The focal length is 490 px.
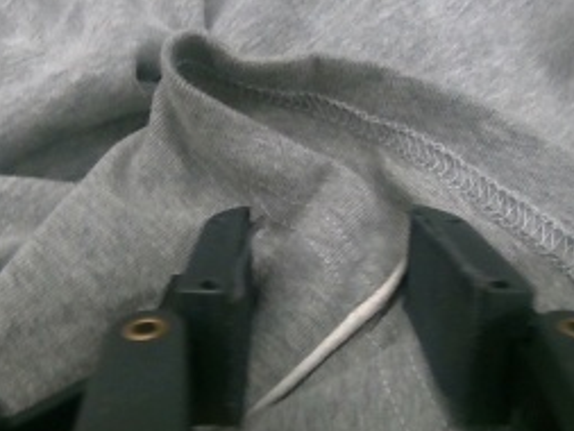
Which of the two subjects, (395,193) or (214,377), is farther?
(395,193)

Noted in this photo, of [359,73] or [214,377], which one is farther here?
[359,73]

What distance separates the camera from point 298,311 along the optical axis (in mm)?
91

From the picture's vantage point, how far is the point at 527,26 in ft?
0.463

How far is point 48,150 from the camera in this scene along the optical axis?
0.319ft

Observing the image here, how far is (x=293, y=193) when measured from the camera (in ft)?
0.322

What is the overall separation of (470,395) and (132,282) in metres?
0.059

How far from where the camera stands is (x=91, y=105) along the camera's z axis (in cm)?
9.5

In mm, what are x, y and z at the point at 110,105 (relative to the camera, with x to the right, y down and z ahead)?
(-35, -22, 96)

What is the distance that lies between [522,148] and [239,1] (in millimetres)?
88

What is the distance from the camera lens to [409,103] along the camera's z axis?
101 millimetres

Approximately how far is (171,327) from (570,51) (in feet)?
0.393

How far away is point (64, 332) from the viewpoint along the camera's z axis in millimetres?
81

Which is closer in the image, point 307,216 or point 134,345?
point 134,345

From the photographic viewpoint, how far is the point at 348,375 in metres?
0.086

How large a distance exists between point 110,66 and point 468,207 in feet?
0.246

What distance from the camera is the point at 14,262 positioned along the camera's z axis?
0.272 ft

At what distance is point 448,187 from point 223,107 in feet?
0.156

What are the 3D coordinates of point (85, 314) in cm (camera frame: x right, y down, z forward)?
(-3.4, 1.7, 8.3)

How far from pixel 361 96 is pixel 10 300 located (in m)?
0.076

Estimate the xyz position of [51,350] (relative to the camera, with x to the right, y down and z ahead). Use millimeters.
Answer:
(-39, 22, 80)
